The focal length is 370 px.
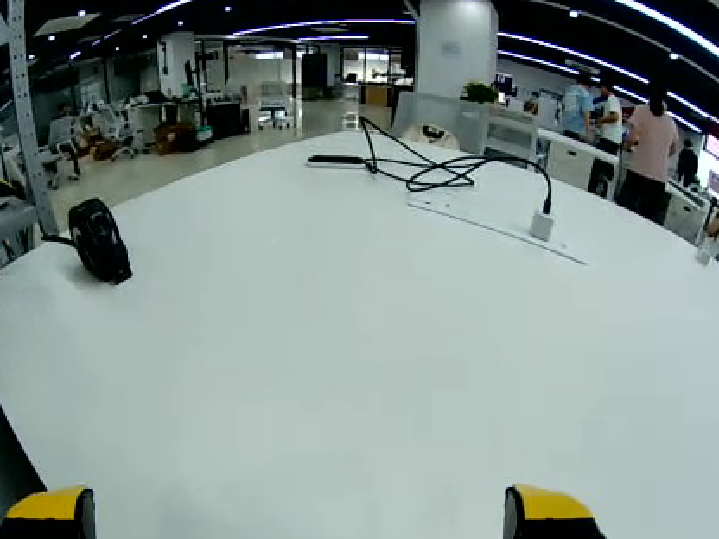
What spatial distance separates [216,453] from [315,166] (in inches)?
26.78

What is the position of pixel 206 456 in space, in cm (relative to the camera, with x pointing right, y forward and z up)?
(-9.2, 18.9, -11.4)

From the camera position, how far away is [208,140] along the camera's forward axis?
439.6 centimetres

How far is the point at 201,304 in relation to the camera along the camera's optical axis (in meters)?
0.32

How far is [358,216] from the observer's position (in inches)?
20.99

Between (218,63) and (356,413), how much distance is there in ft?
21.34

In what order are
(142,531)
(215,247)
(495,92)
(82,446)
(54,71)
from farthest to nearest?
(54,71)
(495,92)
(215,247)
(82,446)
(142,531)

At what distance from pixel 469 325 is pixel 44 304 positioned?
460 millimetres

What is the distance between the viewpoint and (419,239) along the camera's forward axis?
48.3 centimetres

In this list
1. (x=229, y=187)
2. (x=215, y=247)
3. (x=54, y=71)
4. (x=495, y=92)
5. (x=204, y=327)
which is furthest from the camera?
(x=54, y=71)

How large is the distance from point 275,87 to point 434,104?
4328mm

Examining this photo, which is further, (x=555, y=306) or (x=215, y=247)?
(x=215, y=247)

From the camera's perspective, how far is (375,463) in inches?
7.92

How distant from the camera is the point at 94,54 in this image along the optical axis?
4.20 m

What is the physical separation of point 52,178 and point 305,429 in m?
4.96

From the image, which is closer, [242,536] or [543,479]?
[242,536]

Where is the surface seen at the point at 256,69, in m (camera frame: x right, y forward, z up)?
(-1.582, 5.436, 3.481)

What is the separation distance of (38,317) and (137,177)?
12.270ft

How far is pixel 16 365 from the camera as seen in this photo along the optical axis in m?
0.22

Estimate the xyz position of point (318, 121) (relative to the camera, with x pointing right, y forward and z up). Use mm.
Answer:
(-532, 5136, 2215)

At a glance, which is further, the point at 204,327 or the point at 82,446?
the point at 204,327

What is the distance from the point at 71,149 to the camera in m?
3.40

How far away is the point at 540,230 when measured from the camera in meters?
0.54
